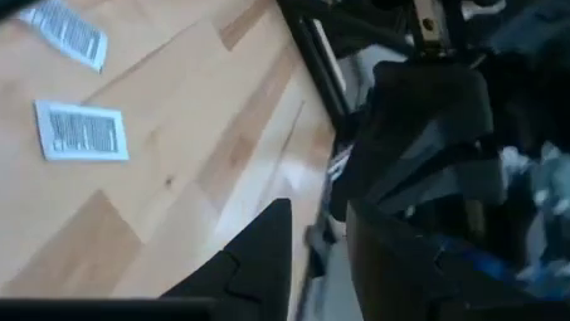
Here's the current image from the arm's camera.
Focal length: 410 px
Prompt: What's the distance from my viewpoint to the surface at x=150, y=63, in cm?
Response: about 30.1 cm

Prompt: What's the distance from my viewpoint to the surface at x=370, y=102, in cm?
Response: about 19.7 cm

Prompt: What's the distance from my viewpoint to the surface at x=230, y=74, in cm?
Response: about 40.8 cm

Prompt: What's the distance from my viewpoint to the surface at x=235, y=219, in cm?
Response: about 35.2 cm

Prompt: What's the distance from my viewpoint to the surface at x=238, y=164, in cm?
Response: about 37.9 cm

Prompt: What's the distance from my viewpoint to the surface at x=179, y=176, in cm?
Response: about 30.0 cm

